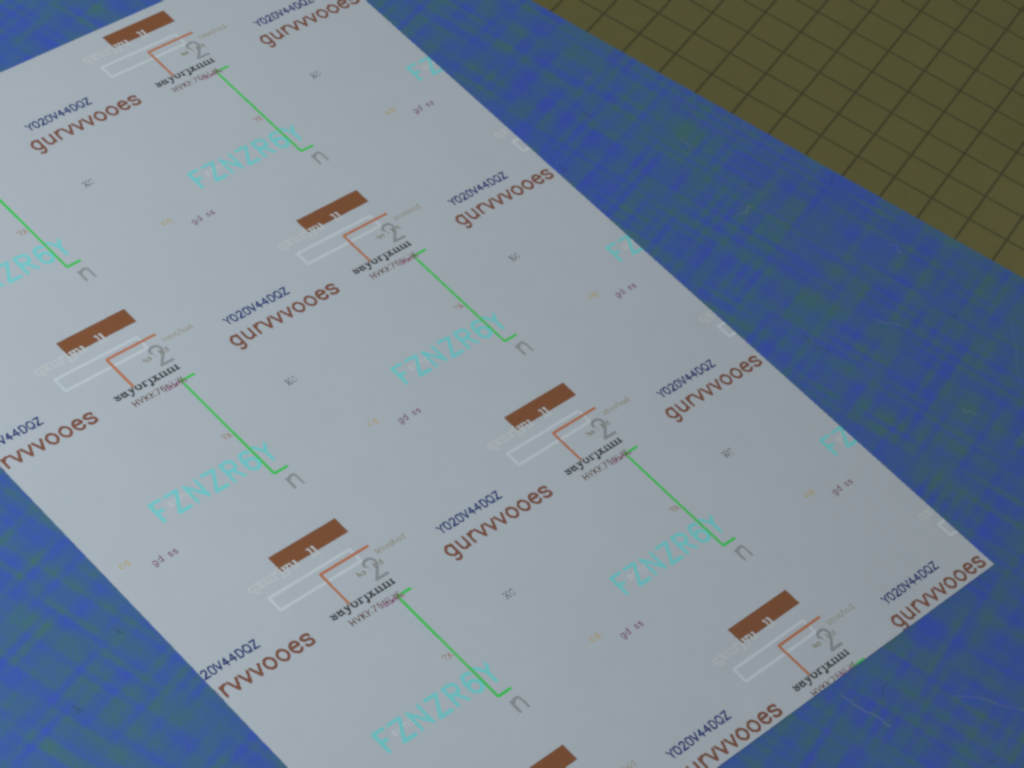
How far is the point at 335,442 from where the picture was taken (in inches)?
32.97

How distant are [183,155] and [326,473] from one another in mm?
121

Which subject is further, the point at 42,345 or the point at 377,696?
the point at 42,345

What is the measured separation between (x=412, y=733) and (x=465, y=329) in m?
0.143

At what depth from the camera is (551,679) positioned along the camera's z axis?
80.1cm

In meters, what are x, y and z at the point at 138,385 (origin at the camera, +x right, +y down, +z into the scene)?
(-0.101, 0.000, 0.834)

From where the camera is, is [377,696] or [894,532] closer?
[377,696]

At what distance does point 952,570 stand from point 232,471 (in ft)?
0.664

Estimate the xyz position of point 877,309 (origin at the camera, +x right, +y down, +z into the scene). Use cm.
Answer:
(10.9, -2.2, 92.2)

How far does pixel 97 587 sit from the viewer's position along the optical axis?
787 mm

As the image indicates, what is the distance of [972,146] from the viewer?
223.3cm

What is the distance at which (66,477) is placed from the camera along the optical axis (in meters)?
0.808

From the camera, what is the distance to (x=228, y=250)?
2.872ft

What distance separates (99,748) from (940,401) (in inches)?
11.13

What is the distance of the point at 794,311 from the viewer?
0.913 m

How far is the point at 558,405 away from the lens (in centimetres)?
86.6

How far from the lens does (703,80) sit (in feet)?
7.258

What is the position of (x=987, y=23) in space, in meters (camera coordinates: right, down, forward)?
(0.359, -0.272, 2.332)

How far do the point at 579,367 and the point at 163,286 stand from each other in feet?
0.393
